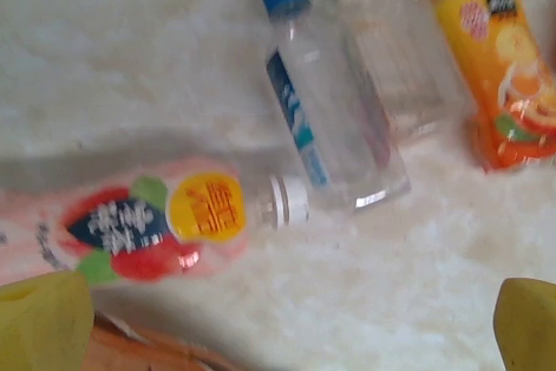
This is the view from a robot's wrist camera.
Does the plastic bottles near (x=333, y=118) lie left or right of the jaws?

right

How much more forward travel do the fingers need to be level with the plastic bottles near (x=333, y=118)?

19.1 centimeters

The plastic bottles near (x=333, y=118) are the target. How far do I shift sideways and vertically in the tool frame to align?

right 2.5 centimeters and down 4.9 centimeters

